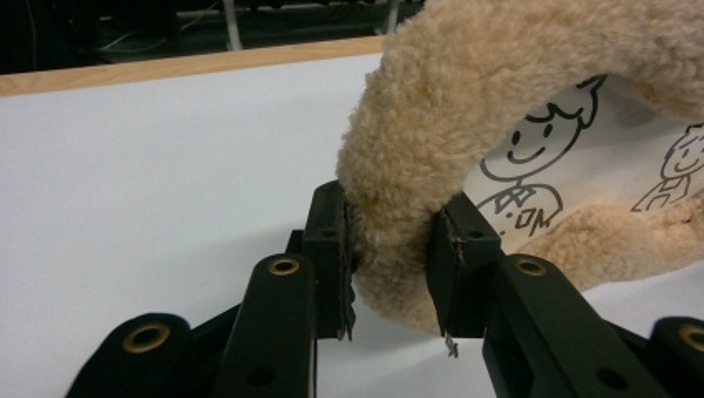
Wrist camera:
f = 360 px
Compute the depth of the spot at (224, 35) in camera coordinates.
160.7 cm
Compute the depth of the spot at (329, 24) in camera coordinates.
184.1 cm
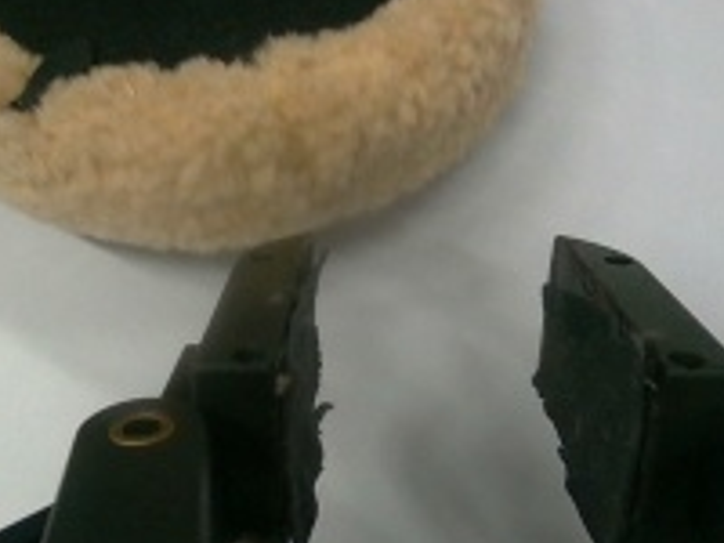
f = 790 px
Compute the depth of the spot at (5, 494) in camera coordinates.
12.9 cm
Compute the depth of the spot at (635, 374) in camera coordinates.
7.5 cm
